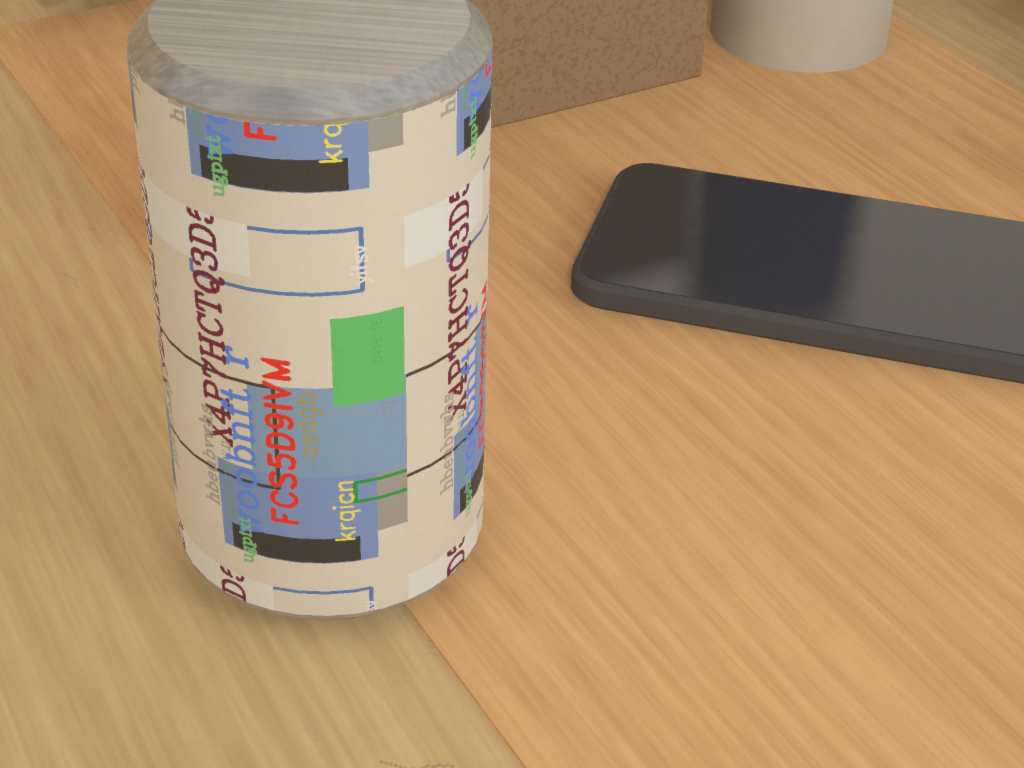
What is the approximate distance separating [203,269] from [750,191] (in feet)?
0.73

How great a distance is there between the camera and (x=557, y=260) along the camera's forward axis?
48.8 cm

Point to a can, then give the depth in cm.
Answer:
(319, 289), 32.0 cm

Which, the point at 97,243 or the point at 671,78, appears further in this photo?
the point at 671,78

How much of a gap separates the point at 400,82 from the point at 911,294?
0.20 metres

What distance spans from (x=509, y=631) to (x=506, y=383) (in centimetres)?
8.7

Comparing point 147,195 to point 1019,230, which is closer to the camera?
point 147,195

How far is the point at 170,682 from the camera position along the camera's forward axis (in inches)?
14.10

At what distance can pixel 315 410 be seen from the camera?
335 mm

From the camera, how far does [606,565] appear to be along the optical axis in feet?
1.27

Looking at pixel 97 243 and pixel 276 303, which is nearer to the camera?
pixel 276 303

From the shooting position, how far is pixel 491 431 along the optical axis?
1.397ft

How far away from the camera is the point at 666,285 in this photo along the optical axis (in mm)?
464

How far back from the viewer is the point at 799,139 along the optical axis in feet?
1.80

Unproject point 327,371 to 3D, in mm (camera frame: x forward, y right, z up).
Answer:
(330, -34, 2)

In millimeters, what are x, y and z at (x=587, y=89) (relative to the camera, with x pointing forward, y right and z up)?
(559, 24, 92)

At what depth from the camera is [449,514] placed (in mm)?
367

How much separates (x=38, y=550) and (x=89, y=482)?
0.96 inches
